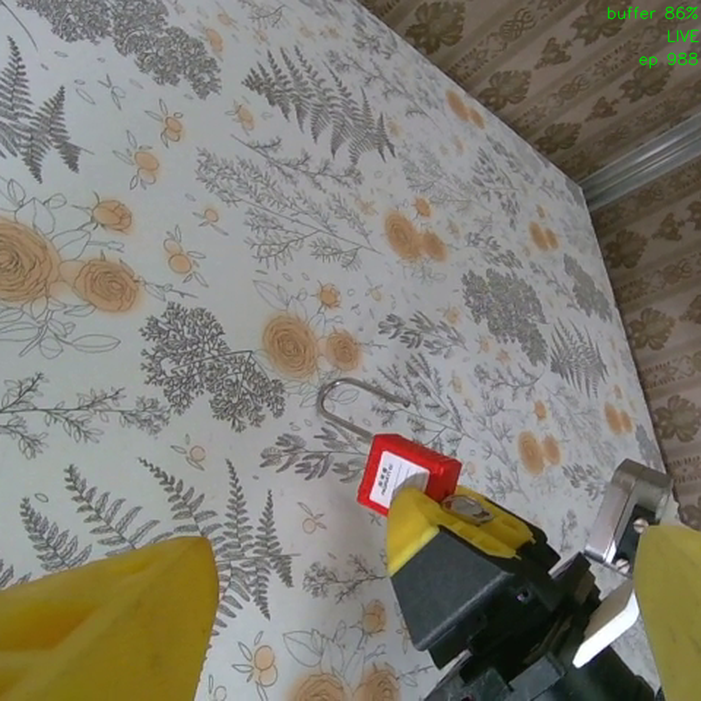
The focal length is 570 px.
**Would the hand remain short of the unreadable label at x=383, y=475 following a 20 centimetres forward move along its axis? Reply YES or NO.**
NO

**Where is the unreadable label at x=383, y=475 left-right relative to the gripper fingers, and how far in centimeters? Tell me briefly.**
About 1.9 centimetres to the left, I think.

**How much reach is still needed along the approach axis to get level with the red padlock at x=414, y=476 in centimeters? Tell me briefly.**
15.8 centimetres forward.

